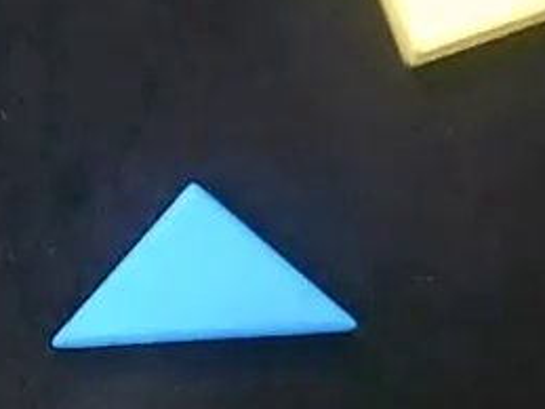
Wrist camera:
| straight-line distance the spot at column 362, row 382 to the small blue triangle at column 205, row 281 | 3 centimetres. |
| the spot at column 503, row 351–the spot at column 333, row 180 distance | 4 centimetres. |
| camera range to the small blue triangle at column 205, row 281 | 15 centimetres. |
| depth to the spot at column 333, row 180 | 16 centimetres. |
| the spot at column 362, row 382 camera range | 16 centimetres. |
